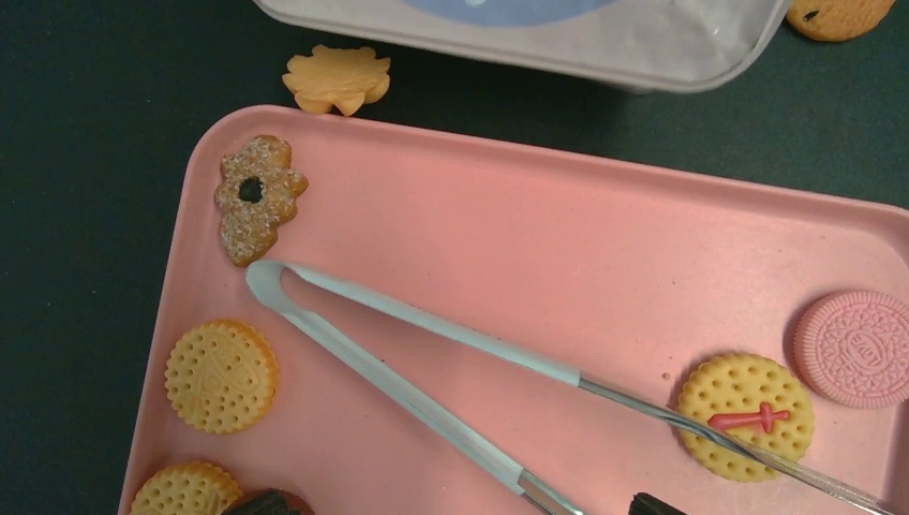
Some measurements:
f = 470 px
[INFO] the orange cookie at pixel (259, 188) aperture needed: 1.5 inches
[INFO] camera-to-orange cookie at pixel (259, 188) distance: 7.8 inches
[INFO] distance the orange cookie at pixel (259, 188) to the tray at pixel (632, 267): 6.3 inches
